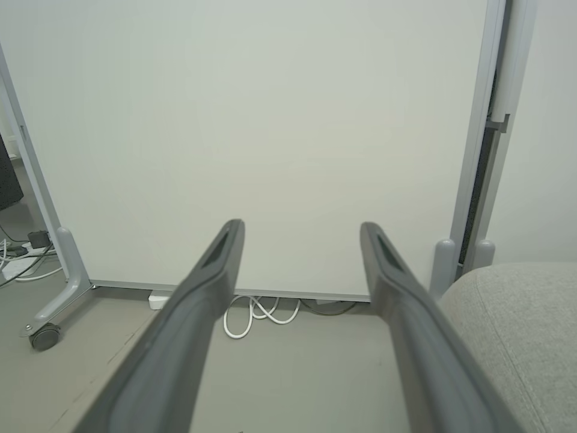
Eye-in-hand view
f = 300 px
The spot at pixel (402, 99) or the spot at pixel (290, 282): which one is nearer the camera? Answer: the spot at pixel (402, 99)
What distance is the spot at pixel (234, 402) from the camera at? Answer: about 58 centimeters
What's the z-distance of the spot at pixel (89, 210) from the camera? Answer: about 75 centimeters
